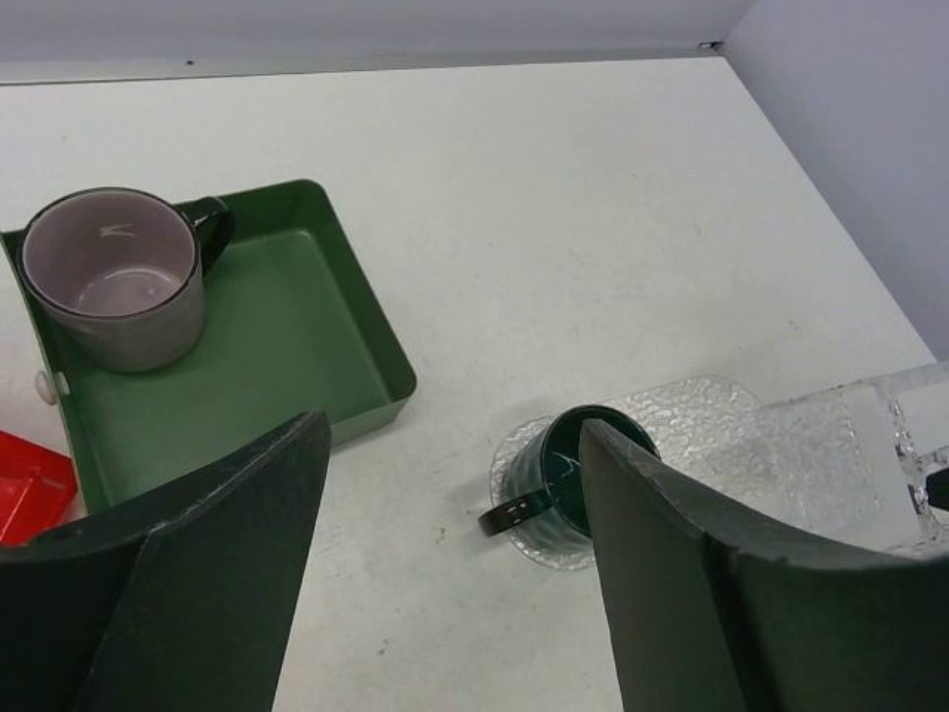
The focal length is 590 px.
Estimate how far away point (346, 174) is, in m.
0.509
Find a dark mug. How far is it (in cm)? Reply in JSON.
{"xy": [541, 481], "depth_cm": 35.3}
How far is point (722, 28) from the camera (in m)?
0.807
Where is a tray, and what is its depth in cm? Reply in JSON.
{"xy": [298, 337], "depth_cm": 42.9}
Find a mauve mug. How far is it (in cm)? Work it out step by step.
Pixel: (113, 260)
Endpoints: (113, 369), (132, 190)
Size in pixels = sqrt((132 - 113)^2 + (369 - 190)^2) = 180 px
Actual size: about 11.0 cm
Depth = focal length * actual size / size in pixels = 590 * 11.0 / 180 = 36.1 cm
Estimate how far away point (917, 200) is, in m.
0.671
